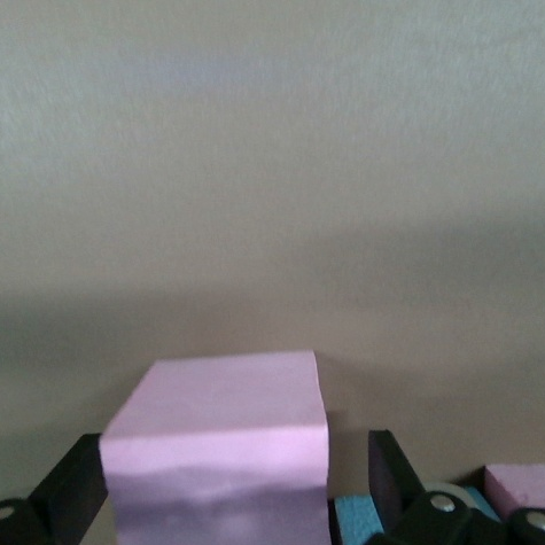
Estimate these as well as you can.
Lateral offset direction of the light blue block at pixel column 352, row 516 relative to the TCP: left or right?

Looks like right.

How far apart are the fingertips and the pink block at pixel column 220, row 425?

Estimated at 47 millimetres.

